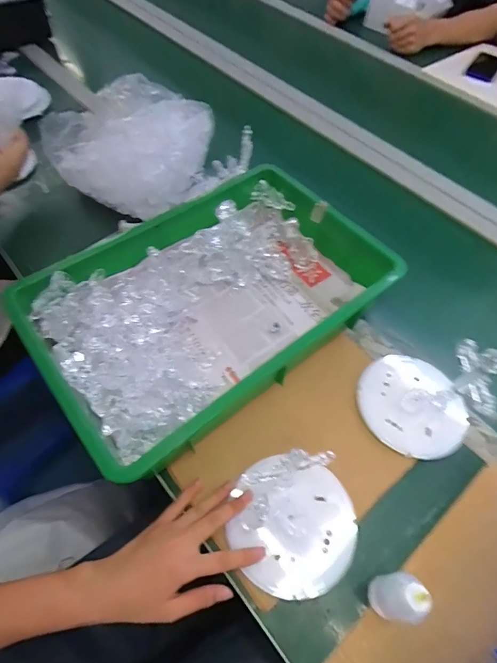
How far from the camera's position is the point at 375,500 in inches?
16.14

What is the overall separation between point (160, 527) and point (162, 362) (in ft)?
0.552

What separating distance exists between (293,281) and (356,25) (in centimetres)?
93.3

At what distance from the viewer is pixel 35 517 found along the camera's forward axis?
0.694m

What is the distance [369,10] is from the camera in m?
1.015

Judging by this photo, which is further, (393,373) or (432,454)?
(393,373)

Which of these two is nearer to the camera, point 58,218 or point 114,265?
point 114,265

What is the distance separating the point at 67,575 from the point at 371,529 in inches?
11.72

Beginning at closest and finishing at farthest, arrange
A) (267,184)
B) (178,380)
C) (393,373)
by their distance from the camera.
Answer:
(178,380) → (393,373) → (267,184)

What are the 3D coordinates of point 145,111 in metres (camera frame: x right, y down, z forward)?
(-0.155, -0.330, 0.568)

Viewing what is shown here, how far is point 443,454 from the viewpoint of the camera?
17.19 inches

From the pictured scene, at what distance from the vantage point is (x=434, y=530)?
396mm

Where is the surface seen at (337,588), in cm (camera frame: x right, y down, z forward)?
(8.7, 24.9, 36.7)

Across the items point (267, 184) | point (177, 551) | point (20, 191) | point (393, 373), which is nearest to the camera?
point (177, 551)

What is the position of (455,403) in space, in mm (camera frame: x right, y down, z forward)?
(255, 89, 467)

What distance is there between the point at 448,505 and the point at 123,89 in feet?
2.443

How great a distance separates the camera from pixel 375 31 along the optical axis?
3.483 feet

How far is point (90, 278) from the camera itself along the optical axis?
48.2 cm

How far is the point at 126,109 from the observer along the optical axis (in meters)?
0.601

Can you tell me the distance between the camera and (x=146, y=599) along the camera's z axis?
1.105 feet

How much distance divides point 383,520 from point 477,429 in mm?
165

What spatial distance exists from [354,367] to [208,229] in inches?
10.90

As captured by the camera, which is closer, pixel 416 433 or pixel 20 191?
pixel 416 433
